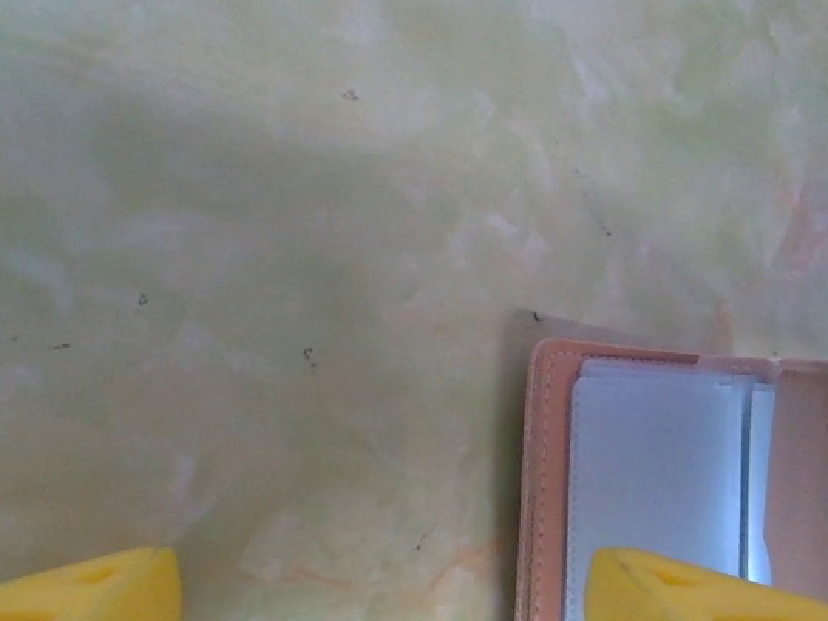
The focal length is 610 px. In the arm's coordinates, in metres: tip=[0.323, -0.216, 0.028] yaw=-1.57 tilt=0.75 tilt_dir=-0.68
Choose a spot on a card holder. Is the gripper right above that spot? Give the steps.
Card holder: at (654, 488)
Spot straight below the gripper: (338, 517)
Error right in the image ≈ 0.076 m
Error up in the image ≈ 0.001 m
Image right, in the arm's axes = (cos(yaw), sin(yaw)) = (cos(-1.57), sin(-1.57)) = (0.001, -1.000)
Image up, in the arm's axes = (-sin(yaw), cos(yaw)) = (1.000, 0.001)
Move = error right × image right + error up × image up = 0.076 × (0.001, -1.000) + 0.001 × (1.000, 0.001) = (0.001, -0.076) m
Target = tip + move = (0.323, -0.216) + (0.001, -0.076) = (0.324, -0.292) m
Distance to move = √(0.001² + (-0.076)²) = 0.076 m
Lined up (within 0.02 m)? 0.076 ≥ 0.02, so no
